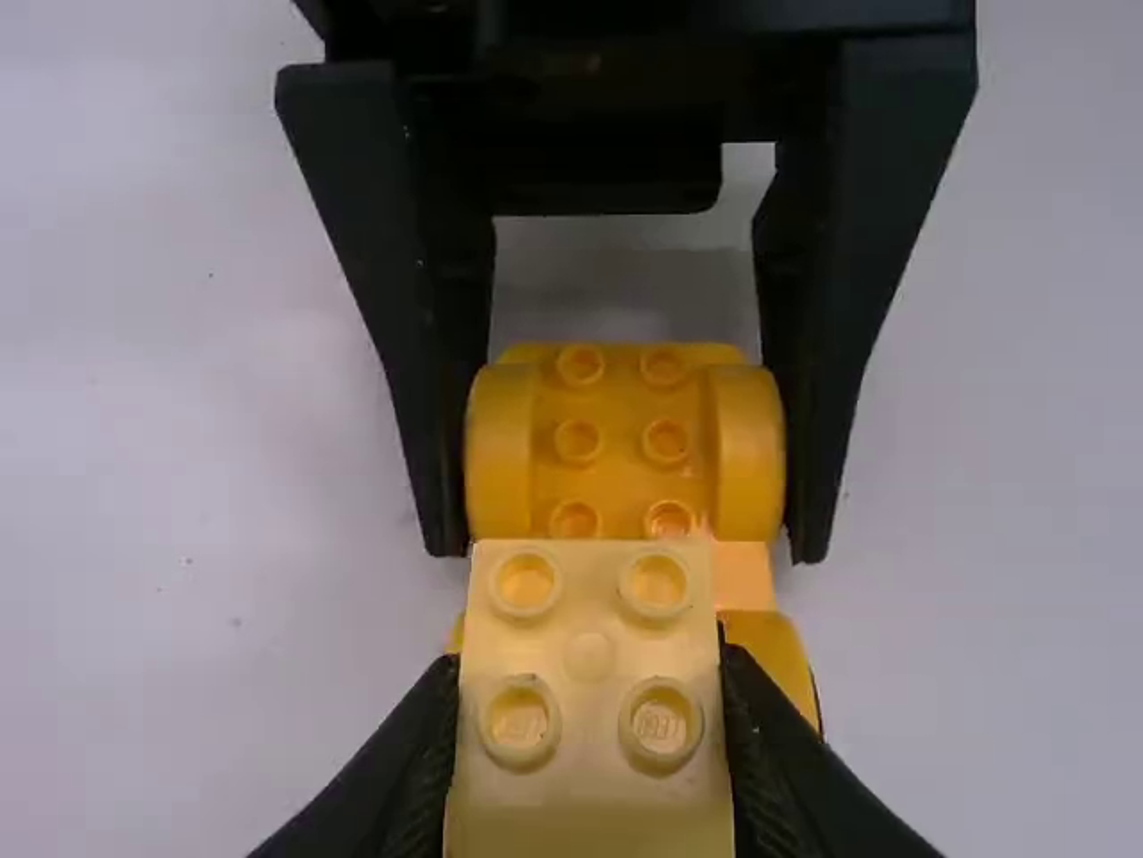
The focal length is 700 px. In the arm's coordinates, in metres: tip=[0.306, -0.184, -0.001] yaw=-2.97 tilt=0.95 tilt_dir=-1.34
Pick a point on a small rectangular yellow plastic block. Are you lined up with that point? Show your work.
Small rectangular yellow plastic block: at (590, 737)
Spot straight below the gripper: (590, 689)
Offset right in the picture ≈ 0.001 m
Offset up in the picture ≈ -0.007 m
Picture right, in the arm's axes = (cos(yaw), sin(yaw)) = (cos(-2.97), sin(-2.97)) = (-0.985, -0.171)
Picture up, in the arm's axes = (-sin(yaw), cos(yaw)) = (0.171, -0.985)
Move = offset right × picture right + offset up × picture up = 0.001 × (-0.985, -0.171) + (-0.007) × (0.171, -0.985) = (-0.002, 0.007) m
New position = tip + move = (0.306, -0.184) + (-0.002, 0.007) = (0.304, -0.177) m
Length of the move = √((-0.002)² + 0.007²) = 0.007 m
Lined up (within 0.02 m)? 0.007 < 0.02, so yes
